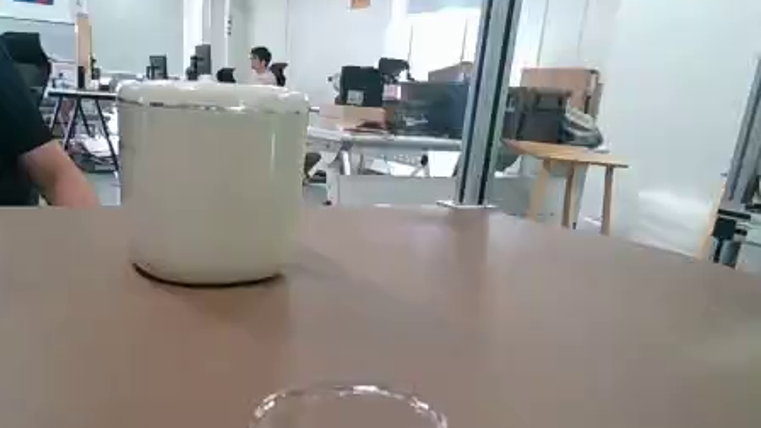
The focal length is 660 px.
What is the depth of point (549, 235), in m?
0.77
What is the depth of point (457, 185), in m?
0.97
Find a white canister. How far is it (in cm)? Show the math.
Location: (213, 153)
Opposite edges: (214, 84), (214, 284)
Size in pixels = 284 − 84 = 200 px
Real size ≈ 13.7 cm
Distance from the camera = focal length × real size ÷ size in pixels = 660 × 13.7 ÷ 200 = 45.2 cm
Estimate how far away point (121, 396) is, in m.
0.30
